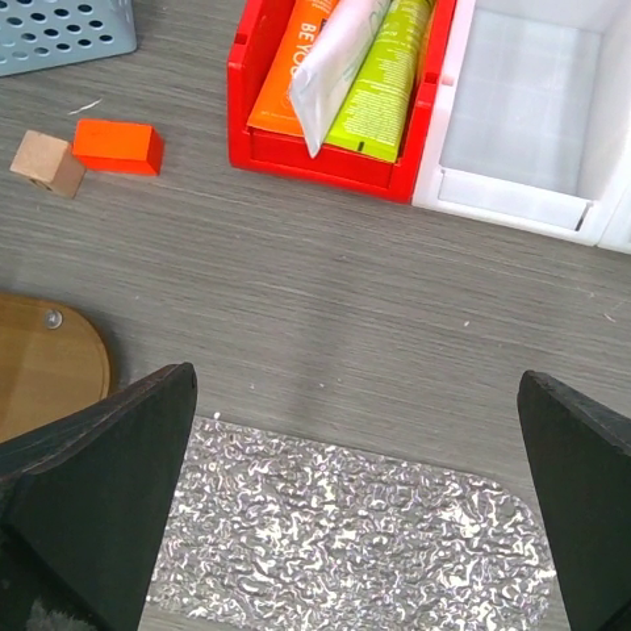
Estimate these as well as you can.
Input: Straight-line distance, gripper fingertips to the small brown block near (x=45, y=163)?
A) 318 millimeters
B) 689 millimeters
Output: A)
Input: Straight-line distance, gripper fingertips to the white toothpaste tube?
A) 249 millimeters
B) 174 millimeters
Output: A)
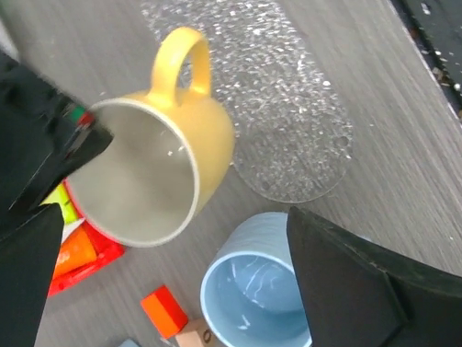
Input: Straight-line distance, gripper fingertips to the small brown block near (x=195, y=339)?
A) 510 millimeters
B) 329 millimeters
C) 1226 millimeters
D) 791 millimeters
Output: B)
Input: Straight-line distance, gripper fingertips to the cream-yellow mug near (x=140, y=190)?
A) 102 millimeters
B) 144 millimeters
C) 72 millimeters
Output: A)
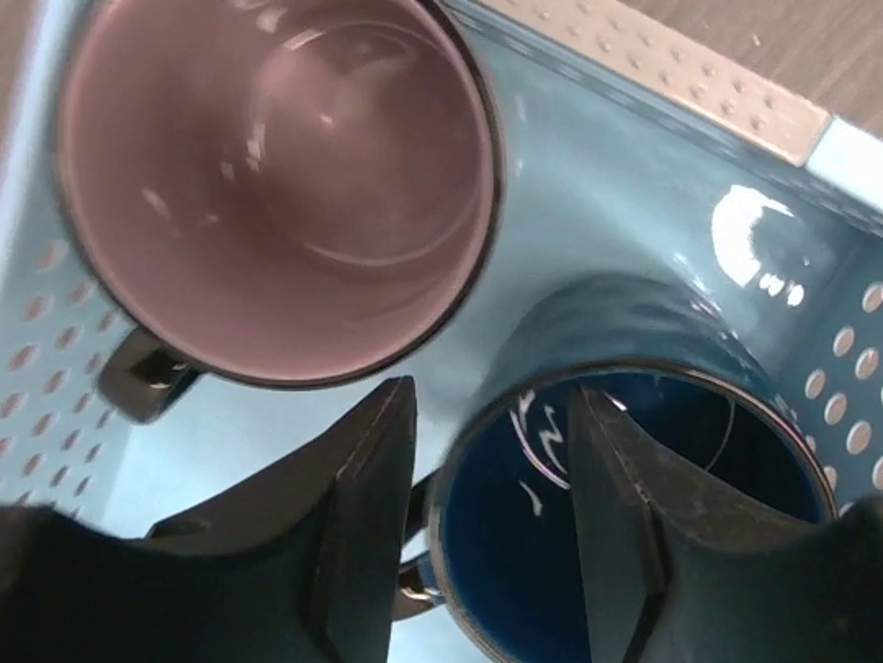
Input: Straight-line distance, gripper fingertips to the mauve mug near (x=237, y=252)?
A) 247 millimeters
B) 69 millimeters
C) 131 millimeters
Output: B)
Input: Straight-line distance, gripper fingertips to the navy mug near (x=623, y=334)?
A) 20 millimeters
B) 32 millimeters
Output: B)
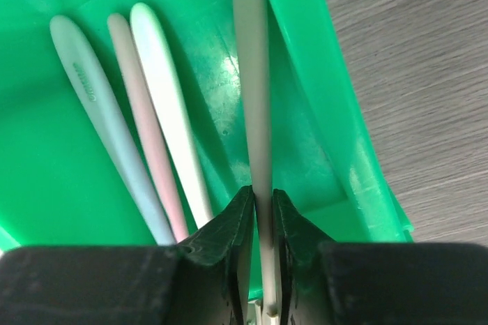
Input: Straight-line distance, gripper fingertips to the pink toothbrush?
A) 15 millimeters
B) 31 millimeters
C) 66 millimeters
Output: C)
